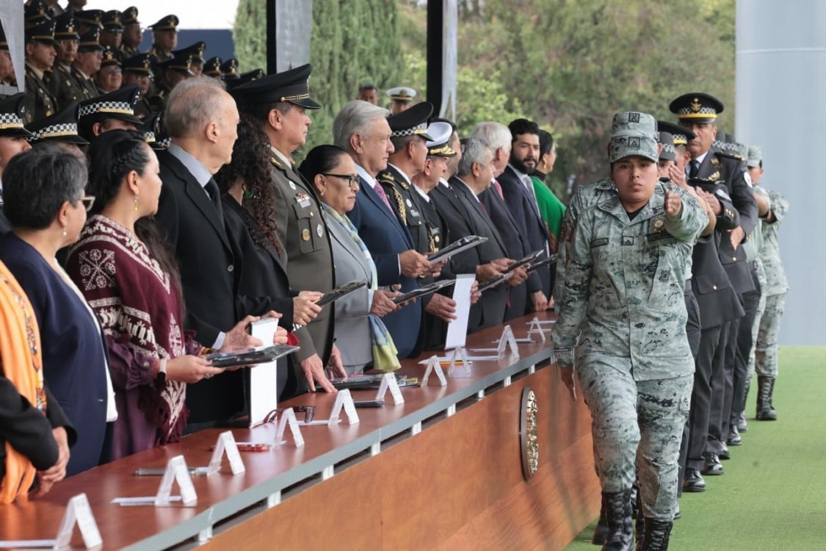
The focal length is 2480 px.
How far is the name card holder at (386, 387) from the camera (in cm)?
682.9
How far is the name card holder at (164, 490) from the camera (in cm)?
449.9
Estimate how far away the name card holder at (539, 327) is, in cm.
1041.8
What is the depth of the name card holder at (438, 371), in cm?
753.8
